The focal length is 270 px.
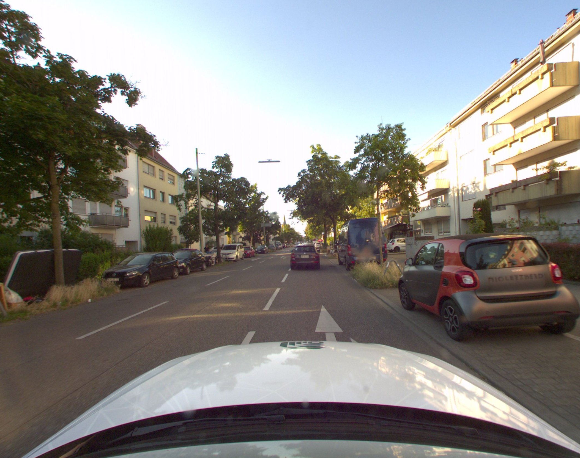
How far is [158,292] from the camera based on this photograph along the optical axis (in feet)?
33.1

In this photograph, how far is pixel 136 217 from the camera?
96.1ft

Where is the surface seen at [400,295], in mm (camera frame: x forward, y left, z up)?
(6012, -2565, -1527)

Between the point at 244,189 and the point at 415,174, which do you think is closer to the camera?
the point at 415,174

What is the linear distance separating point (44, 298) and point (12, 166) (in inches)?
186

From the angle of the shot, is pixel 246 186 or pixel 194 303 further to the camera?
pixel 246 186

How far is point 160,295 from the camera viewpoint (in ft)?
30.1

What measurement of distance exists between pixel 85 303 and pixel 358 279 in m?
9.08

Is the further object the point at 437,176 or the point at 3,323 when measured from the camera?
the point at 437,176

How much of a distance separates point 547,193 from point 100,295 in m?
21.4

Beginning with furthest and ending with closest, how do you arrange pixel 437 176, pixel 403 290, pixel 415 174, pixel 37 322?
1. pixel 437 176
2. pixel 415 174
3. pixel 37 322
4. pixel 403 290

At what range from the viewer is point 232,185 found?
2401 cm

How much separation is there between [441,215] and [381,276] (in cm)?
2094

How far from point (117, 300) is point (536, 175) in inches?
816

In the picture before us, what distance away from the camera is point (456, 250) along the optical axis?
4.02 metres

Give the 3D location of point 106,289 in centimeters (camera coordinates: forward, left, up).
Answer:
(1029, 693, -230)

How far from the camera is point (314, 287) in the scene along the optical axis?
29.4 ft

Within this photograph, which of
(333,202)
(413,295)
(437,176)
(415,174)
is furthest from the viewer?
(437,176)

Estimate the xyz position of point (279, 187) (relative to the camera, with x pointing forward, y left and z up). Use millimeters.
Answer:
(27107, 957, 4101)

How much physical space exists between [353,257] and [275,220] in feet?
145

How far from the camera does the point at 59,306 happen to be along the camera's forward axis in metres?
8.11

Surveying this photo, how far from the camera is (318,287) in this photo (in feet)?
29.5

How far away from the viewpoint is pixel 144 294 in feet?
32.1
